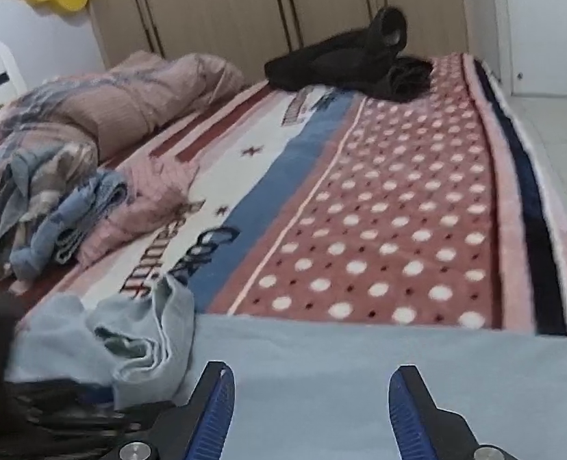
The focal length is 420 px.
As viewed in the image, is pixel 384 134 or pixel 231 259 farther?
pixel 384 134

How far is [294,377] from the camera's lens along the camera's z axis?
0.308 metres

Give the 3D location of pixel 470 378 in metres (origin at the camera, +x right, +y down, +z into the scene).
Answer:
(0.131, 0.102, 0.261)

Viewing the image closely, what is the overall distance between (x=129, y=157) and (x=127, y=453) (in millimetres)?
1053

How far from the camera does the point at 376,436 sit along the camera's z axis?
249 millimetres

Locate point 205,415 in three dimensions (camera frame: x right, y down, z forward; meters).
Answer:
(-0.019, 0.044, 0.093)

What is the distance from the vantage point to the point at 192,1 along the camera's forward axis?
201.4cm

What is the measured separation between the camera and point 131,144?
1.132m

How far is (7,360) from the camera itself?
200mm

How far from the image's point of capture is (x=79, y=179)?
0.635 m

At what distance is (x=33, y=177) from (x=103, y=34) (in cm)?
219.3

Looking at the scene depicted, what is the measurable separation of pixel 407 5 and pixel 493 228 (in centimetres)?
174.0

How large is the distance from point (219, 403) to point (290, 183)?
547 mm

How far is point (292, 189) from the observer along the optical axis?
0.616 metres

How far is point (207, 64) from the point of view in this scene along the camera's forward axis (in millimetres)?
1211

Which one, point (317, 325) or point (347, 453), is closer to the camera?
point (347, 453)

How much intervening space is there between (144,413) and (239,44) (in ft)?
7.052

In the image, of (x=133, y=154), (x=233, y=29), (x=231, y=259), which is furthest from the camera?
(x=233, y=29)

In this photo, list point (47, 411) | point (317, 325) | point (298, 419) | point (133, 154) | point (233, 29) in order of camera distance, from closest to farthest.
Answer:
point (47, 411) < point (298, 419) < point (317, 325) < point (133, 154) < point (233, 29)

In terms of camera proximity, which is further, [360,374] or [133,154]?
[133,154]

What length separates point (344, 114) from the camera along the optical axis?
86.5cm

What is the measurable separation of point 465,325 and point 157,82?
111.0 cm

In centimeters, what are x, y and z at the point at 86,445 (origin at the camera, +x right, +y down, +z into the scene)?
(-11.9, 12.4, 20.6)
